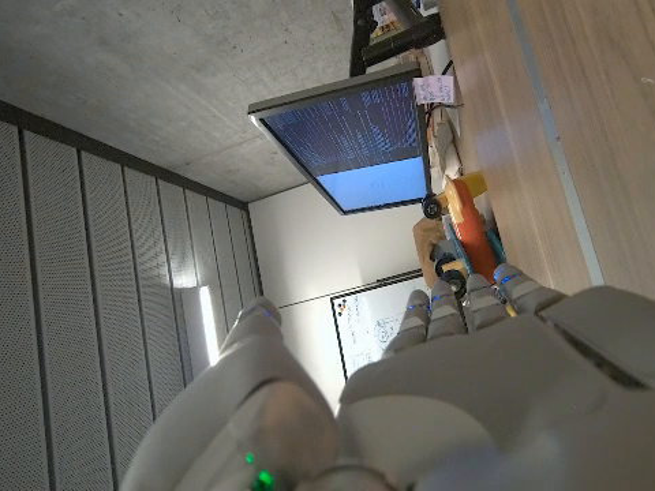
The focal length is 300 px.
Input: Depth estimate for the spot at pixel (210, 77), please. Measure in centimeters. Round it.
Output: 141 centimeters
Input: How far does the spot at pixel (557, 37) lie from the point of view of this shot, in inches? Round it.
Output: 8 inches
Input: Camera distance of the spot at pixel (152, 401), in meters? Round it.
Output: 1.56 meters
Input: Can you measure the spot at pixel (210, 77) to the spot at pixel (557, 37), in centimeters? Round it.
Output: 147 centimeters
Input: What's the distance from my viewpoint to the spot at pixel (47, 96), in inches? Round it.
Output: 55 inches
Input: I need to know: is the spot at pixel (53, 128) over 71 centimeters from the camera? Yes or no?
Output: Yes
